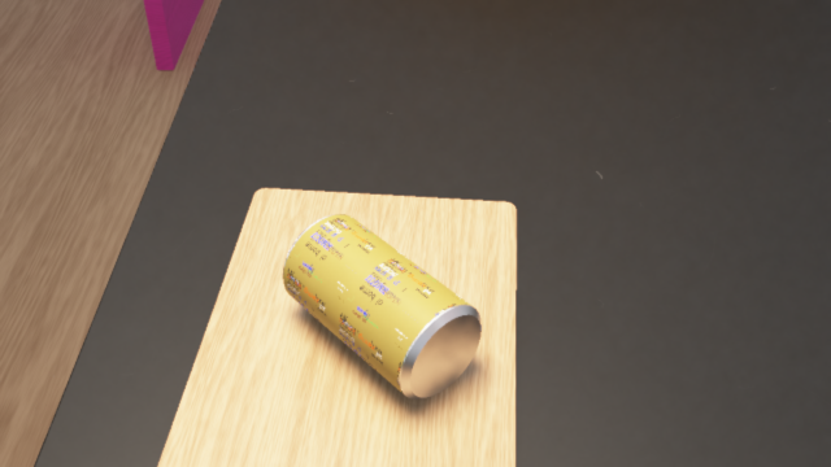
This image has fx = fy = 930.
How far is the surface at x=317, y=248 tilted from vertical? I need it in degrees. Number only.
61
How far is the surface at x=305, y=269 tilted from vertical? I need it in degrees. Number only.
34
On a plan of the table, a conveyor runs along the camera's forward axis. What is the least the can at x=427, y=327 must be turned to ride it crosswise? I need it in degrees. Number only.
48
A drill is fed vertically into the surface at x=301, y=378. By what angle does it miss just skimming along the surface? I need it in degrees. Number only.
90
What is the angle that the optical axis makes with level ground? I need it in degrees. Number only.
40
